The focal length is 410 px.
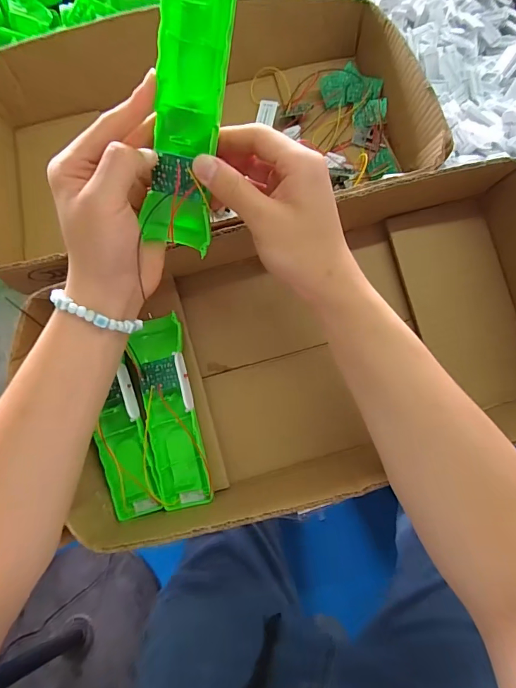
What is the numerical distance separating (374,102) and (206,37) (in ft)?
0.84

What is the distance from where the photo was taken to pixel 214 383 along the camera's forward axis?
387 millimetres

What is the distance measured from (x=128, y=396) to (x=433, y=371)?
9.50 inches

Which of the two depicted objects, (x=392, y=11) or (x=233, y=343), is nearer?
(x=233, y=343)

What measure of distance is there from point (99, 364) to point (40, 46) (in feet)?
1.14

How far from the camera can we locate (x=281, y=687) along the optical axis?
429 mm

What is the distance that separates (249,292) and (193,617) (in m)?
0.41

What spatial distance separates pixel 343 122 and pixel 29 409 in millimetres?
409

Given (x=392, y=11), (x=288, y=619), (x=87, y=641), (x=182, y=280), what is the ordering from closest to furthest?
(x=182, y=280) < (x=288, y=619) < (x=392, y=11) < (x=87, y=641)

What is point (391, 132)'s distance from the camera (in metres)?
0.42

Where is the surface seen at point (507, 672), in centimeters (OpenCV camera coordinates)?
(14.0, 18.3, 22.9)

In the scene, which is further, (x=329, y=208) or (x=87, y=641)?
(x=87, y=641)

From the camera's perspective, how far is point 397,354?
0.26 metres

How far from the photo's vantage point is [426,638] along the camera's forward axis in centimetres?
52.3

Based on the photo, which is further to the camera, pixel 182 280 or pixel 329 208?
pixel 182 280

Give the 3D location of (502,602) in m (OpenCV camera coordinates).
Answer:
(0.140, 0.147, 0.233)

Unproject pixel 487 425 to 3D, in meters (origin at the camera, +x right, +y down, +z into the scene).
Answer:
(0.138, 0.049, 0.244)

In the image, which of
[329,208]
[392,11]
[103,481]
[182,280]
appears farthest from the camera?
[392,11]

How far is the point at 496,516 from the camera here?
0.23 meters

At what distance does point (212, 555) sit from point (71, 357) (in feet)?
1.43

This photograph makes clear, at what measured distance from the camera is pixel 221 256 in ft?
1.26

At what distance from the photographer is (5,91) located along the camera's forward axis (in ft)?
1.37

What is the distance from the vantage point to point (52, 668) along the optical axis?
0.90m
